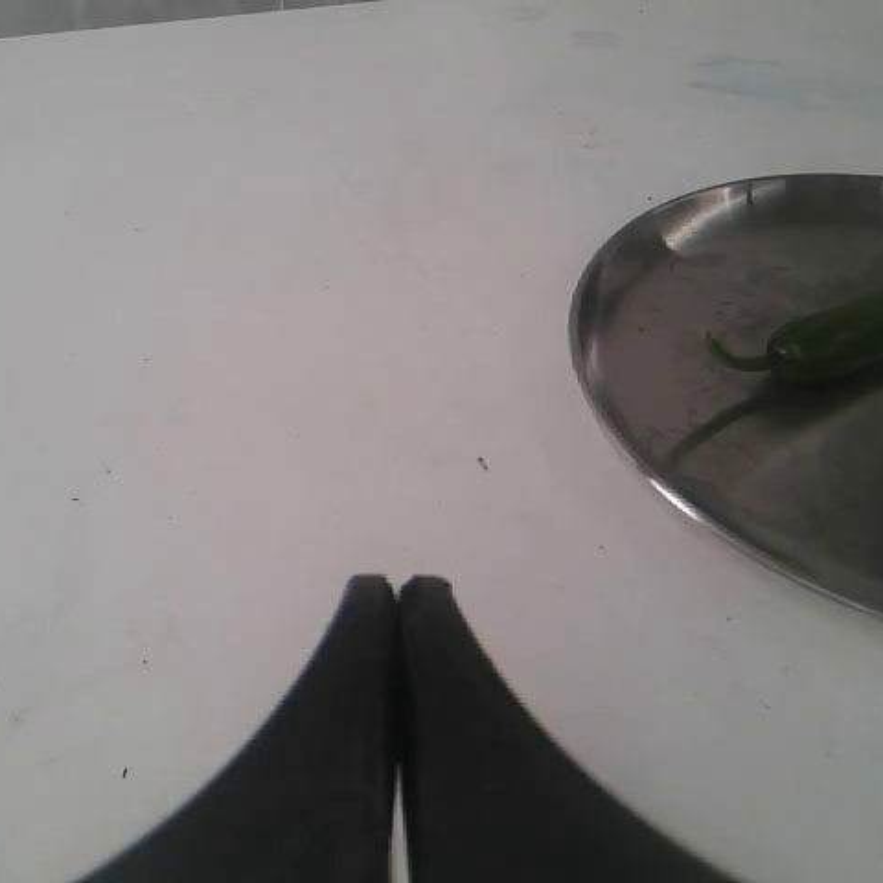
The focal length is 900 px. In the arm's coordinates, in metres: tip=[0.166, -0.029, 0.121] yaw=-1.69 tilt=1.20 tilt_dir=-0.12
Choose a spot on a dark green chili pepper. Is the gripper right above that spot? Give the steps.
Dark green chili pepper: at (852, 330)
Spot straight below the gripper: below the image
Gap right in the image ≈ 0.165 m
Gap up in the image ≈ 0.193 m
Image right, in the arm's axes = (cos(yaw), sin(yaw)) = (cos(-1.69), sin(-1.69)) = (-0.119, -0.993)
Image up, in the arm's axes = (-sin(yaw), cos(yaw)) = (0.993, -0.119)
Move = gap right × image right + gap up × image up = 0.165 × (-0.119, -0.993) + 0.193 × (0.993, -0.119) = (0.172, -0.187) m
New position = tip + move = (0.166, -0.029) + (0.172, -0.187) = (0.338, -0.216) m
Length of the move = √(0.172² + (-0.187)²) = 0.254 m
Lined up (within 0.02 m)? 0.254 ≥ 0.02, so no
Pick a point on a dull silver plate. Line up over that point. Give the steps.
Dull silver plate: at (628, 379)
Spot straight below the gripper: below the image
Gap right in the image ≈ 0.089 m
Gap up in the image ≈ 0.191 m
Image right, in the arm's axes = (cos(yaw), sin(yaw)) = (cos(-1.69), sin(-1.69)) = (-0.119, -0.993)
Image up, in the arm's axes = (-sin(yaw), cos(yaw)) = (0.993, -0.119)
Move = gap right × image right + gap up × image up = 0.089 × (-0.119, -0.993) + 0.191 × (0.993, -0.119) = (0.179, -0.111) m
New position = tip + move = (0.166, -0.029) + (0.179, -0.111) = (0.345, -0.140) m
Length of the move = √(0.179² + (-0.111)²) = 0.211 m
Lined up before moving (within 0.02 m)? 0.211 ≥ 0.02, so no
